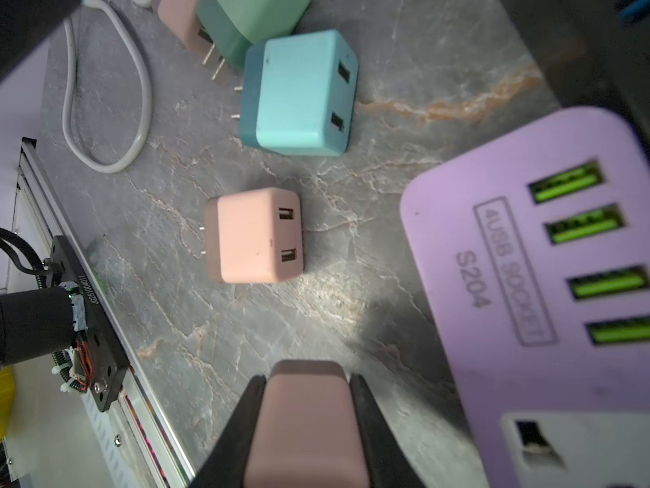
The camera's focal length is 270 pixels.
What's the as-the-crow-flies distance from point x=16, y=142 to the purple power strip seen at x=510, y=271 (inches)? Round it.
about 25 inches
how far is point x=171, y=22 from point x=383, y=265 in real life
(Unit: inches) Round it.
about 7 inches
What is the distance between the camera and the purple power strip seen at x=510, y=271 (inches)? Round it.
about 3 inches
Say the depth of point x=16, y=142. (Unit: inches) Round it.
about 16 inches
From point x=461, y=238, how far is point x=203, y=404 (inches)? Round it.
about 8 inches
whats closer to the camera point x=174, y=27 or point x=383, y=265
point x=383, y=265
